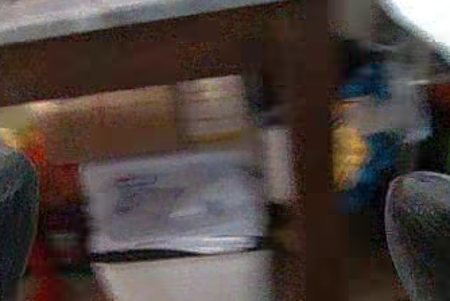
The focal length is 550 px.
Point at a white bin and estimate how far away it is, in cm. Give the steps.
Pixel: (220, 292)
Edge pixels: (112, 300), (271, 288)
Span in pixels = √((271 − 112)² + (300 − 288)²) = 159 px
True span ≈ 29.6 cm
Depth = focal length × true span ÷ span in pixels = 550 × 29.6 ÷ 159 = 102.4 cm
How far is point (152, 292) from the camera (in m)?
0.998
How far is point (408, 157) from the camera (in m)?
0.920
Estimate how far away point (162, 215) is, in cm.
97.5
